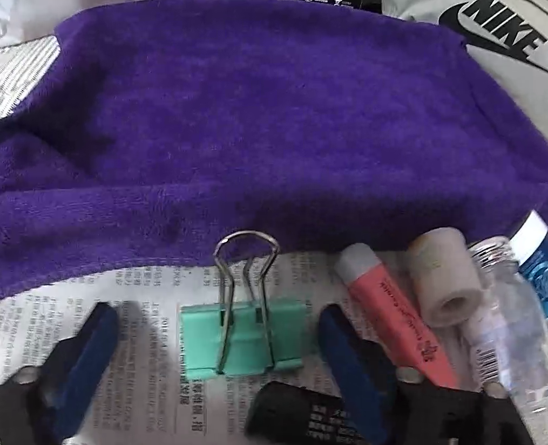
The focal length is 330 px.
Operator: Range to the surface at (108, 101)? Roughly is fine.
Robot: Close to 0.17 metres.
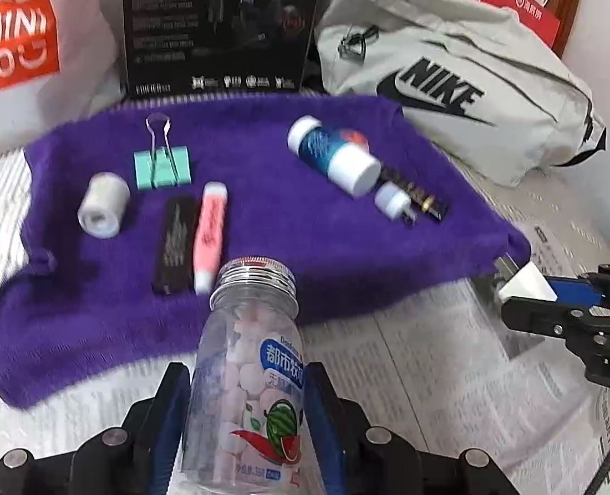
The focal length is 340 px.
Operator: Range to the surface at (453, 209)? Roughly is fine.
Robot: Close to 0.29 metres.
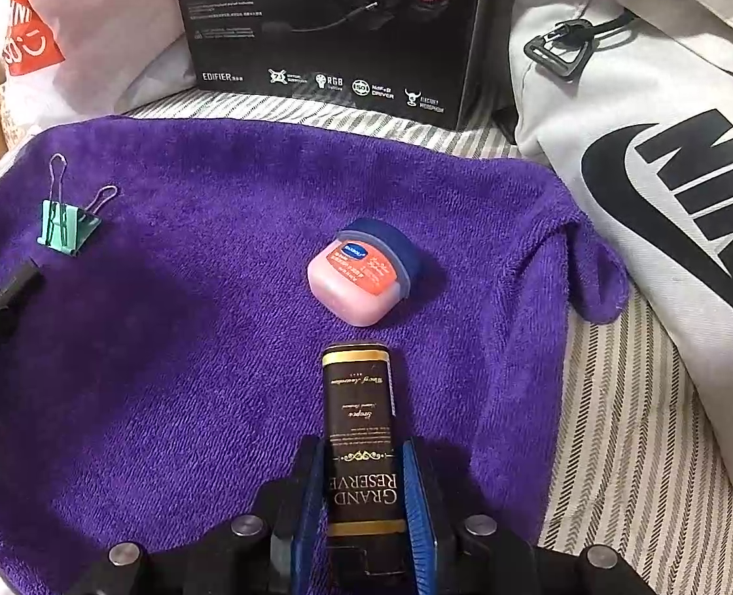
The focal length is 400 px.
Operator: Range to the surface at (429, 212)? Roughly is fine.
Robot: Close to 0.17 metres.
